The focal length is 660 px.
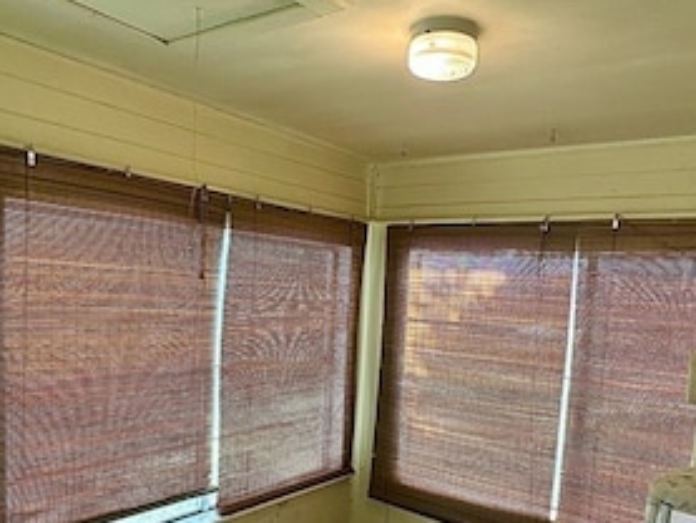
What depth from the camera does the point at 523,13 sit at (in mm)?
1907

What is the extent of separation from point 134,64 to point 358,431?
2470 millimetres

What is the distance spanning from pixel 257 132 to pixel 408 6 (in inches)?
59.3

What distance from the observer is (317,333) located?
3606mm

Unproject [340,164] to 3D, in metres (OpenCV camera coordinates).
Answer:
(-0.05, -0.51, 3.82)

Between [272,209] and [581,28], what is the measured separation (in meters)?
1.70

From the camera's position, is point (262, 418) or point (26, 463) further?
point (262, 418)

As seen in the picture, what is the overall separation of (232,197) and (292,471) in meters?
1.52

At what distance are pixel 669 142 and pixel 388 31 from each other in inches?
69.3

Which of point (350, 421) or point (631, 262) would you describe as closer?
point (631, 262)

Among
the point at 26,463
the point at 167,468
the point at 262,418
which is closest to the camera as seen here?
the point at 26,463

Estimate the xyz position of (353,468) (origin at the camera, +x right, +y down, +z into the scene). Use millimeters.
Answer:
(29, 1318, 3972)

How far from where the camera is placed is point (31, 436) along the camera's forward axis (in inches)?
90.1

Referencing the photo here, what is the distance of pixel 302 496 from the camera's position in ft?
11.8

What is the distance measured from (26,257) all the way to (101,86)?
2.40 ft

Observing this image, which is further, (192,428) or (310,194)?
(310,194)

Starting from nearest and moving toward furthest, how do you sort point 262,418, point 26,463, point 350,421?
point 26,463 → point 262,418 → point 350,421

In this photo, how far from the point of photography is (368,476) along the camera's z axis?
396 cm

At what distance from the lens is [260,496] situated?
3.27 m

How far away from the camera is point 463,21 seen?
6.43 feet

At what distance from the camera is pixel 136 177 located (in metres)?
2.64

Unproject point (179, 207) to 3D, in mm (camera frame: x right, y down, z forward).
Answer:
(-712, -204, 2816)

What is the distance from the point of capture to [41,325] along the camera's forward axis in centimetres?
232
